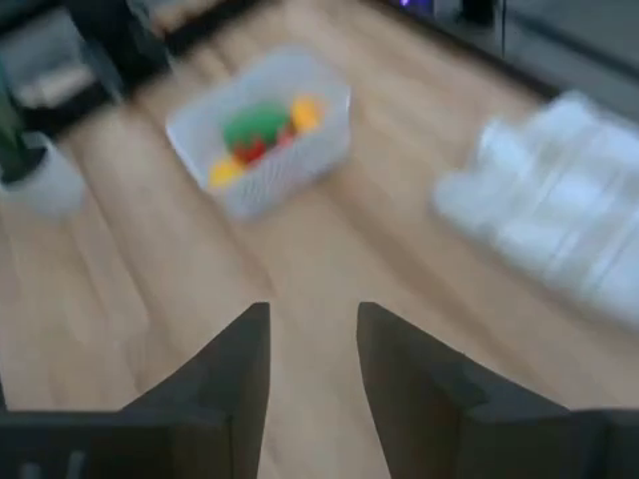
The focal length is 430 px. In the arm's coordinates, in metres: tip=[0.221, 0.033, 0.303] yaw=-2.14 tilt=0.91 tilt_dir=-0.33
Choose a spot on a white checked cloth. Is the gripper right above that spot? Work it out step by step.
White checked cloth: pixel (579, 194)
Where the gripper would land: (393, 436)
Gap right in the picture ~ 0.202 m
Gap up in the picture ~ 0.208 m
Picture right, in the arm's axes = (cos(yaw), sin(yaw)) = (cos(-2.14), sin(-2.14)) = (-0.539, -0.842)
Picture up, in the arm's axes = (-sin(yaw), cos(yaw)) = (0.842, -0.539)
Move = gap right * picture right + gap up * picture up = 0.202 * (-0.539, -0.842) + 0.208 * (0.842, -0.539) = (0.066, -0.282) m
Target = tip + move = (0.221, 0.033) + (0.066, -0.282) = (0.287, -0.249) m
Distance to move = sqrt(0.066**2 + (-0.282)**2) = 0.290 m
Lined up (within 0.02 m)? 0.290 >= 0.02, so no
